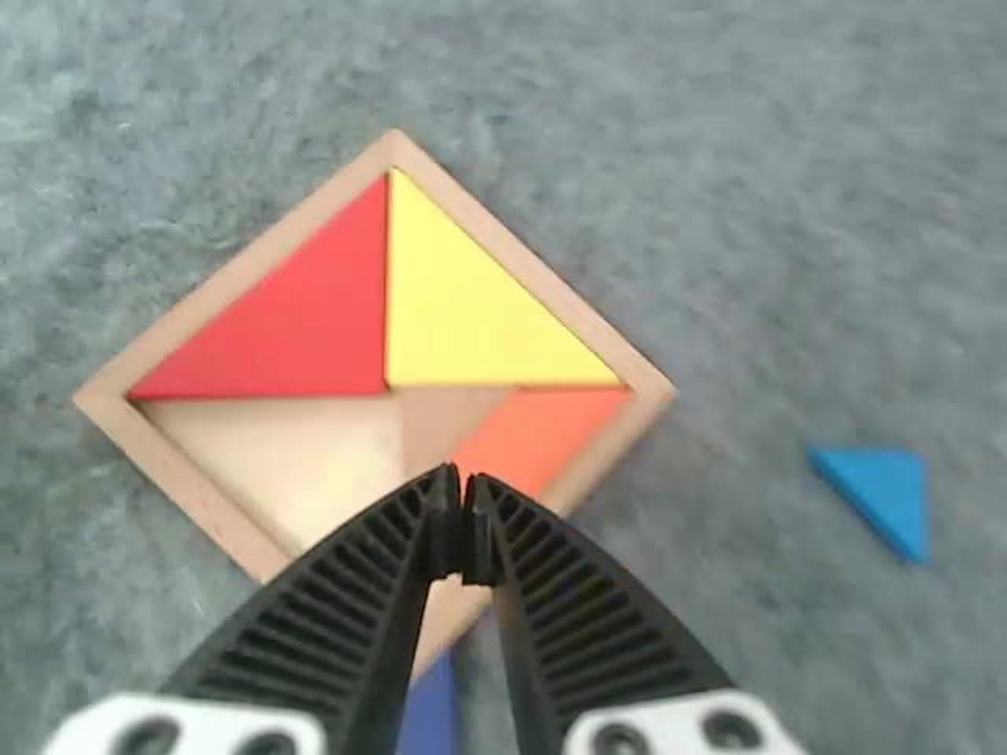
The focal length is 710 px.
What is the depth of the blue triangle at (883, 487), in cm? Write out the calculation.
True size ≈ 2.6 cm
Edges: (857, 513), (917, 455)
Size in pixels = sqrt((917 - 857)^2 + (513 - 455)^2) = 83 px
Distance = focal length * true size / size in pixels = 710 * 2.6 / 83 = 22.2 cm
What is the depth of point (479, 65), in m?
0.240
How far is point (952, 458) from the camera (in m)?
0.229
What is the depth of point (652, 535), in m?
0.213
